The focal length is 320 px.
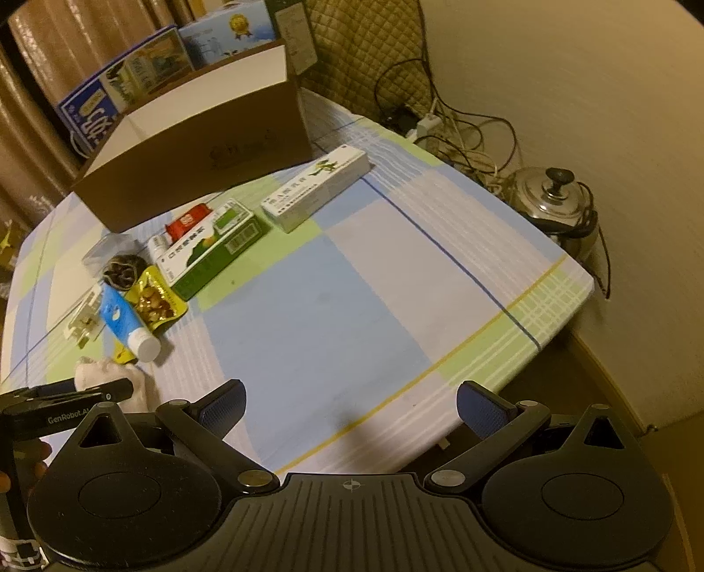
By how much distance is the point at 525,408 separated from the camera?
83 millimetres

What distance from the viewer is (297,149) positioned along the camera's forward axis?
37.8cm

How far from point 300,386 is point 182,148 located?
31.6 centimetres

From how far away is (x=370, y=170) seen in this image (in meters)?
0.365

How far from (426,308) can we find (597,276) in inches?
23.45

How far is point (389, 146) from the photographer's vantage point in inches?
15.08

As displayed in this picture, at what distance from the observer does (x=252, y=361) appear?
0.884ft

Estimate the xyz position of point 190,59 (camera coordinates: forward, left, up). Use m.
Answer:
(0.514, 0.356, 0.545)

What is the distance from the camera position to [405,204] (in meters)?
0.326

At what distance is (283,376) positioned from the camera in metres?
0.257

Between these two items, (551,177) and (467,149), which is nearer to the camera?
(551,177)

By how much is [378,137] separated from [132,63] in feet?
1.670

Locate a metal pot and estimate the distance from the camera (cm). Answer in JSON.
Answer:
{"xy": [555, 207], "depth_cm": 48.4}

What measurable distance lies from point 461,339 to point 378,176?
214mm

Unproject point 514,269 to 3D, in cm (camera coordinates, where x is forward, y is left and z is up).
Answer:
(26.3, -14.3, 3.1)

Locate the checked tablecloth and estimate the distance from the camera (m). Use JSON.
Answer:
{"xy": [335, 308], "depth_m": 0.280}

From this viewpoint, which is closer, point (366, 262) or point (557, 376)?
point (366, 262)

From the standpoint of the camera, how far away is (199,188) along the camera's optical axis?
1.293ft

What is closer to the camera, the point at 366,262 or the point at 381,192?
the point at 366,262
